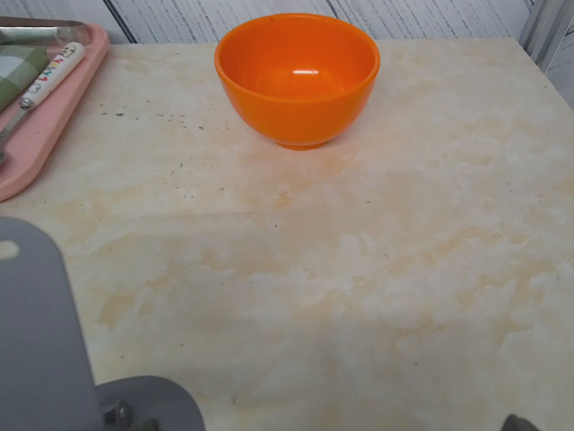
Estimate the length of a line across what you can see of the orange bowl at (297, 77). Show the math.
True span ≈ 10.3 cm
Opposite edges: (218, 43), (364, 106)
Apparent span = √((364 - 218)² + (106 - 43)²) = 159 px
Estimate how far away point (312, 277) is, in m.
0.202
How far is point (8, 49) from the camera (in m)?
0.281
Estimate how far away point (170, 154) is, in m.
0.252
